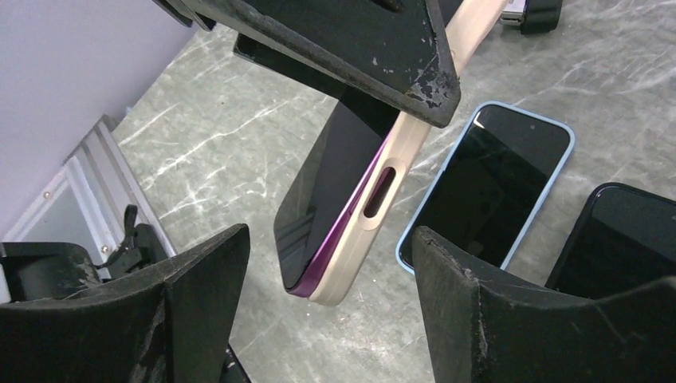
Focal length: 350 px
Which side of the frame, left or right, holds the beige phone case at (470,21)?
right
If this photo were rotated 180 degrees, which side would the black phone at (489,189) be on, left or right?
left
